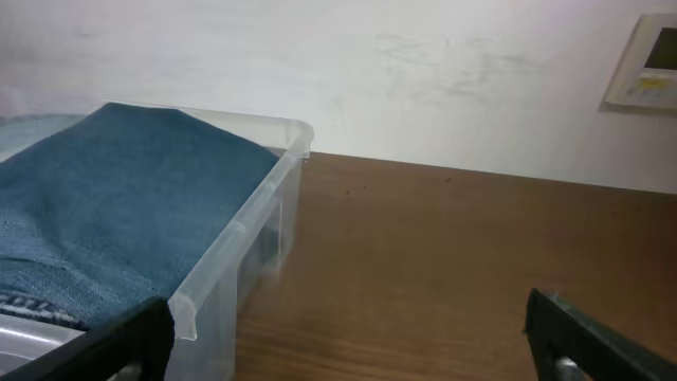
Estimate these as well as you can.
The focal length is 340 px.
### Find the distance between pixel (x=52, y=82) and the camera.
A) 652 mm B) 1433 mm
A

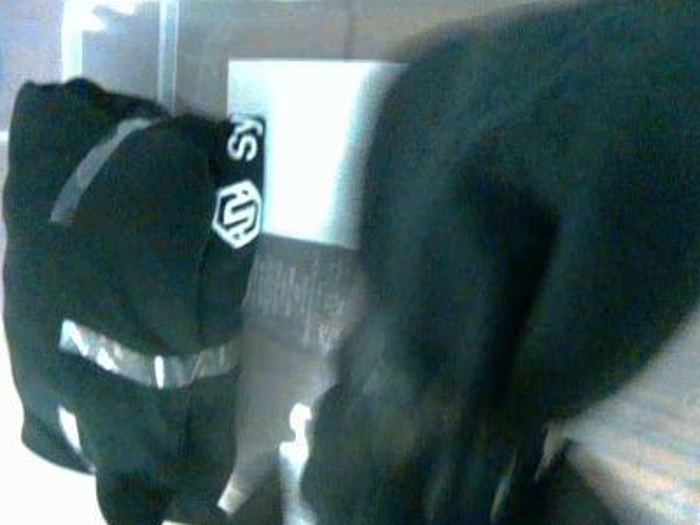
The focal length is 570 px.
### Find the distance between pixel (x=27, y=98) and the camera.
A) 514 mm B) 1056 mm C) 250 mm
C

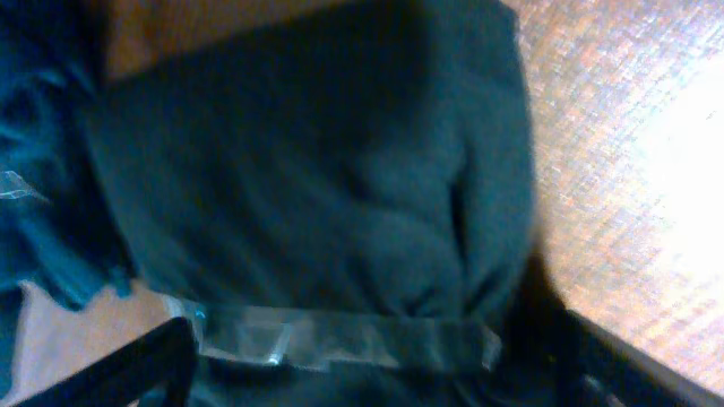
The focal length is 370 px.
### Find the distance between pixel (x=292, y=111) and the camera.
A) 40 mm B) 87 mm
B

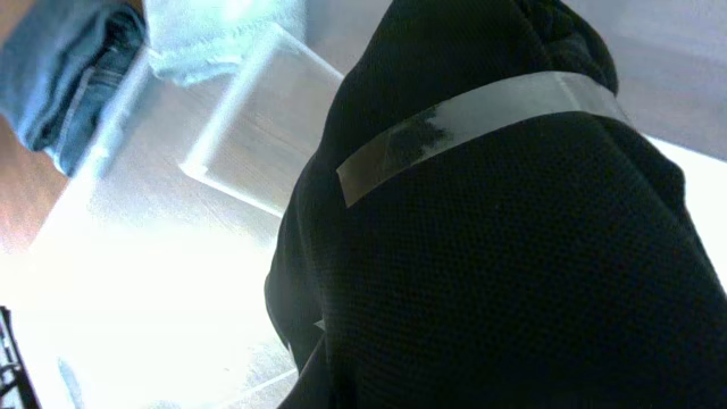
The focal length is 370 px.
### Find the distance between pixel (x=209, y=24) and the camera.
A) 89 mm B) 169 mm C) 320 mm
C

